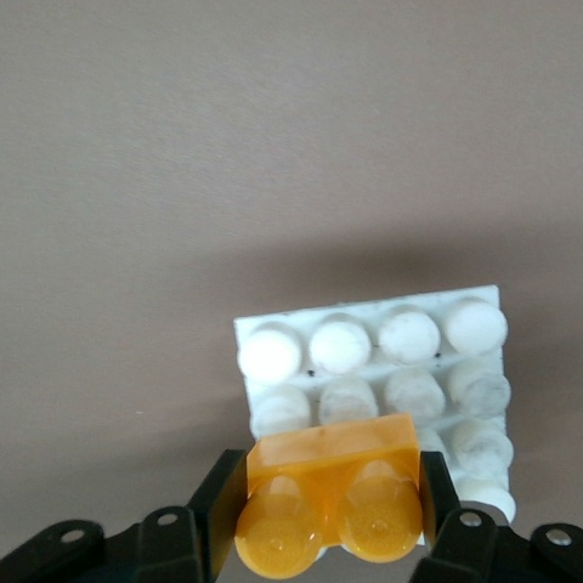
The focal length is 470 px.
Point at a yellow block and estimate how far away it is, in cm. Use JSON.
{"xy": [335, 487], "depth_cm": 15.1}
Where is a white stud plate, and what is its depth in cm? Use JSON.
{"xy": [371, 346], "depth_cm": 22.8}
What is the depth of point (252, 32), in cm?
20.2
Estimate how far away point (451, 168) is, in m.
0.222
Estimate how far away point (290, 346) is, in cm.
21.4
